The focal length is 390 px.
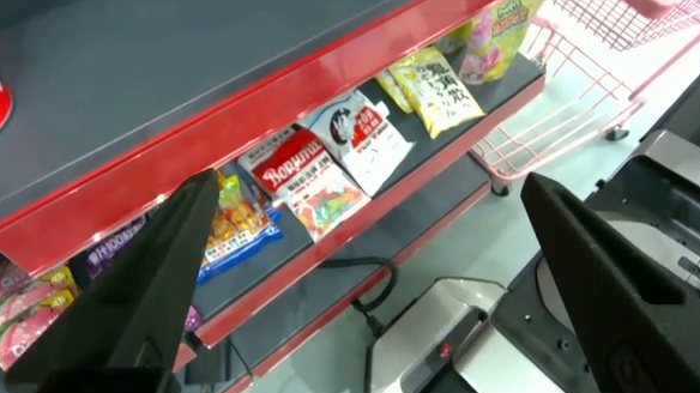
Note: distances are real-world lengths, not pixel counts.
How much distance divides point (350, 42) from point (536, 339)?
0.29 meters

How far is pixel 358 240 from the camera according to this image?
1089 mm

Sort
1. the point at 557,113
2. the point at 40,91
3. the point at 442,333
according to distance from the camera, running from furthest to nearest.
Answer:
1. the point at 557,113
2. the point at 442,333
3. the point at 40,91

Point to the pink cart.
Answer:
(609,77)

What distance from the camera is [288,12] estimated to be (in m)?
0.30

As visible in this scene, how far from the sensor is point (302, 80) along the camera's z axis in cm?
28.3

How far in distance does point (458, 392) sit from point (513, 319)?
3.41 inches

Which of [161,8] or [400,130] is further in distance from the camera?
[400,130]

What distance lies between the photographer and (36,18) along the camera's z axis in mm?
280

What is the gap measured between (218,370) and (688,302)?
947 mm

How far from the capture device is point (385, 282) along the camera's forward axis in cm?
111.8

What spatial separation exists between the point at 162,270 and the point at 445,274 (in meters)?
1.18

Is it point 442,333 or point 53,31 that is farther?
point 442,333

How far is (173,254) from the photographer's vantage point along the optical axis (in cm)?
9.3

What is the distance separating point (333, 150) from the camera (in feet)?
2.28

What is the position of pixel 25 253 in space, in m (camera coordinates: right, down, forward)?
(-0.188, 0.033, 0.223)

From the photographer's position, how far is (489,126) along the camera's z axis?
0.84m

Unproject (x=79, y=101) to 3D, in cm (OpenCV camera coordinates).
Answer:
(-17.3, -6.1, 24.8)
